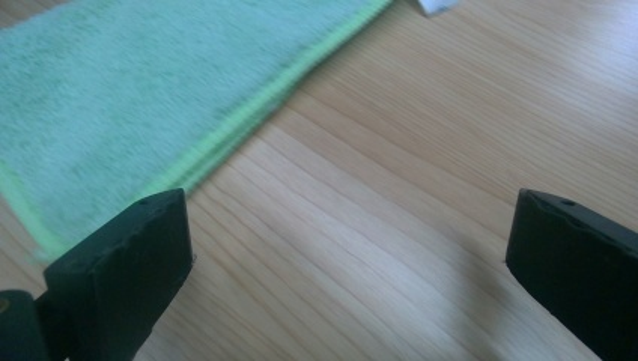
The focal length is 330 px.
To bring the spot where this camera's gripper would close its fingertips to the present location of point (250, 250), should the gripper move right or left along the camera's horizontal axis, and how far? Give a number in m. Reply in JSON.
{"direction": "left", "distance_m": 0.032}

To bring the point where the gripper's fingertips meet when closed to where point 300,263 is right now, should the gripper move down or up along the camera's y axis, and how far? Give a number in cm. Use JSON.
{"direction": "down", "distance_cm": 2.1}

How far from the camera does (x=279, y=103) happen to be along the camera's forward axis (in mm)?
140

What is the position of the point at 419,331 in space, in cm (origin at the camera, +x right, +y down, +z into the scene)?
(3.0, 4.6, 9.8)

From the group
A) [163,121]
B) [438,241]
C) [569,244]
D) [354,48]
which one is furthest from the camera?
[354,48]

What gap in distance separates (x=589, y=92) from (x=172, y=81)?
0.586 feet

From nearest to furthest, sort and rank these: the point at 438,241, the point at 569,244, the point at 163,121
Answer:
1. the point at 569,244
2. the point at 438,241
3. the point at 163,121

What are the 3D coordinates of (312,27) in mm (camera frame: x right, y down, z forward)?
(-3, -71, 151)

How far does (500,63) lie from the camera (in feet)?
0.484

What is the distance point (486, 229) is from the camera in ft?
0.366

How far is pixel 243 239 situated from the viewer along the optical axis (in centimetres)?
11.4

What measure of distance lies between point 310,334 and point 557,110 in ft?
0.429

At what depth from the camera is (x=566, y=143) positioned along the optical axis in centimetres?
12.6

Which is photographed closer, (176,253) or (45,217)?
(176,253)

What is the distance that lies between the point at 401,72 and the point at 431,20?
0.041 m

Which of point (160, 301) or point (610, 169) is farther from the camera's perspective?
point (610, 169)

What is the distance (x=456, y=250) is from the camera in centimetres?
10.9

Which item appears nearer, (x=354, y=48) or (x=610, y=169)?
(x=610, y=169)

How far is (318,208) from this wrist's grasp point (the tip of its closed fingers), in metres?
0.011

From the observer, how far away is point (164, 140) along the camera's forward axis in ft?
0.419

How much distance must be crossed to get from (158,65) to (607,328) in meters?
0.172

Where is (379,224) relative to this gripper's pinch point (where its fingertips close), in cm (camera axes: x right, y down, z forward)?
(1.3, 0.9, 0.2)

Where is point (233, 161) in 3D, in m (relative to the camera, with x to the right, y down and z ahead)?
(-0.033, -0.007, 0.130)

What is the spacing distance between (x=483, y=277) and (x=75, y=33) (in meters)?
0.206

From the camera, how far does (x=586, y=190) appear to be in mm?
117

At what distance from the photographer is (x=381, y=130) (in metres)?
0.133

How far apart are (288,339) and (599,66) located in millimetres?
172
